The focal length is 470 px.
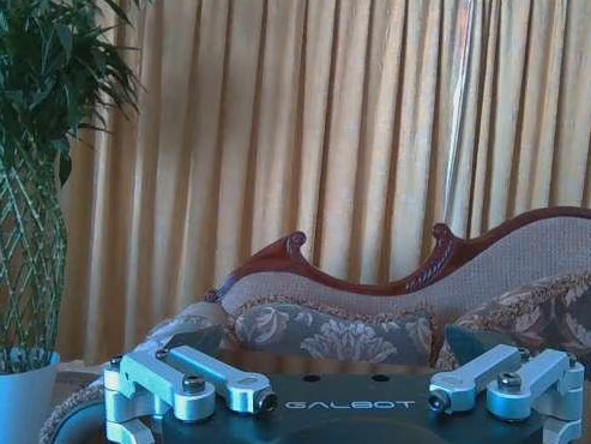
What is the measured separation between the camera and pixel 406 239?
2345 millimetres

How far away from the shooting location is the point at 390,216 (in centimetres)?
236.7

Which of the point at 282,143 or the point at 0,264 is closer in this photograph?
the point at 0,264

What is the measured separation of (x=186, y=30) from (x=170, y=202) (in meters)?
0.860

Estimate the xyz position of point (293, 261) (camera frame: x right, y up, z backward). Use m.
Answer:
(-0.008, -0.153, -1.857)

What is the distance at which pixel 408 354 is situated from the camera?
1.560m

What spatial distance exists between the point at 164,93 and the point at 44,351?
51.48 inches

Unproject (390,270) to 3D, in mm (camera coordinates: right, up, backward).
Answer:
(481, -246, -2378)

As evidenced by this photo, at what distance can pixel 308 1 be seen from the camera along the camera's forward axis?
7.660 feet

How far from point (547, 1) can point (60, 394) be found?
3.003 metres

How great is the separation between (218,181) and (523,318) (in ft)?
5.039

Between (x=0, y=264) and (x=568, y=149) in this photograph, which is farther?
(x=568, y=149)

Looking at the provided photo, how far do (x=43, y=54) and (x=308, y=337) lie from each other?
4.370ft

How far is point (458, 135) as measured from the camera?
7.582 feet

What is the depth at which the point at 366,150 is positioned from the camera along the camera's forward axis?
7.704ft

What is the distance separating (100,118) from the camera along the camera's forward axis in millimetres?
2280

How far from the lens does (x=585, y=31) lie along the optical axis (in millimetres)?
2296

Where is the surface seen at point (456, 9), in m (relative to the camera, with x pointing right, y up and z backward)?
(0.791, 1.046, -2.289)

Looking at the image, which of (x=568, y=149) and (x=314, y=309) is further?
(x=568, y=149)

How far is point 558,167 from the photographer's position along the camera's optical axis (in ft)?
7.667

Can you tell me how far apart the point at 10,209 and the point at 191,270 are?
3.093 ft
